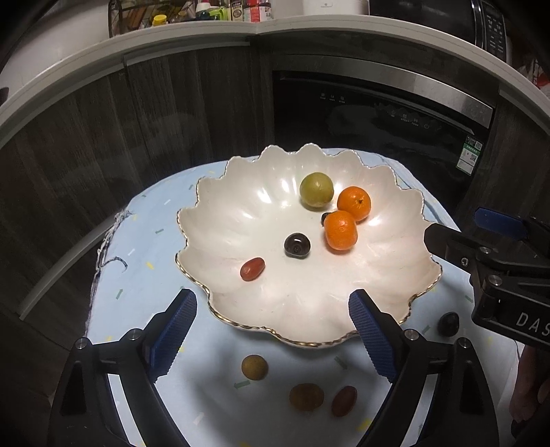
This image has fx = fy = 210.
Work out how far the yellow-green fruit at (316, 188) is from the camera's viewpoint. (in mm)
about 268 millimetres
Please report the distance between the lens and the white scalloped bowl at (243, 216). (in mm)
about 283 millimetres
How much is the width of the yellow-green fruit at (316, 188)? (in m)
about 0.046 metres
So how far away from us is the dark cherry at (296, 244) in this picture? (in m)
about 0.227 metres
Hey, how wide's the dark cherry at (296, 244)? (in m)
about 0.029 metres
